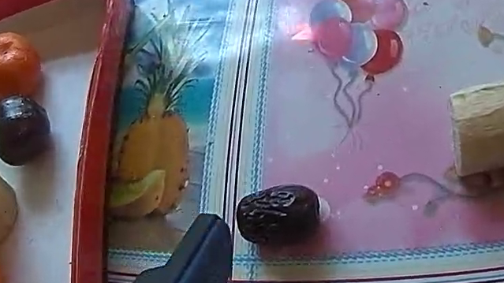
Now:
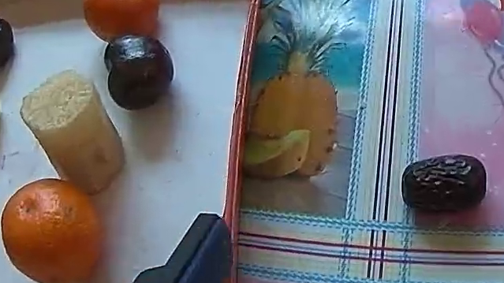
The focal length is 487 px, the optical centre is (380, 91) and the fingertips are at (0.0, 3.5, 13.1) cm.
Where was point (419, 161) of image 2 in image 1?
[251, 194]
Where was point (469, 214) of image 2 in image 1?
[310, 242]
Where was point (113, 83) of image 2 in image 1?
out of view
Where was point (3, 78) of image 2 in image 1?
out of view
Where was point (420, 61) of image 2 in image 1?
[266, 88]
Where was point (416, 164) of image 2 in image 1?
[245, 198]
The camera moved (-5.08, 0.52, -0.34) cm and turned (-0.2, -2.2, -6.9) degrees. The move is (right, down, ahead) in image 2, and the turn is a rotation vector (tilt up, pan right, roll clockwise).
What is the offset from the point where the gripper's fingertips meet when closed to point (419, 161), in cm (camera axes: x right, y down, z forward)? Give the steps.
Match in image 1: (251, 194)
Lens distortion: small
Corrected for the turn = (251, 194) rotated by (0.2, 2.2, 6.9) degrees = (260, 176)
Disparity in x = 260 − 419 = -159 px
Pixels from centre = 260 − 380 = -120 px
Depth = (focal length × move right − pixels from centre × move ahead) / disparity = (487 × (-5.08) − (-120) × (-0.34)) / (-159) = (-2473.96 − 40.8) / (-159) = -2514.76 / (-159) = 15.8 cm
Right of the camera = (x − centre x) × depth / focal length = (419 − 380) × 15.8 / 487 = 1.3 cm
Down from the camera = (y − centre y) × depth / focal length = (161 − 91) × 15.8 / 487 = 2.3 cm
From the fingertips = (right, down, depth) − fingertips = (1.3, 2.3, 15.8) − (0.0, 3.5, 13.1) = (1.3, -1.2, 2.7) cm
Is that point where the fingertips would close? no
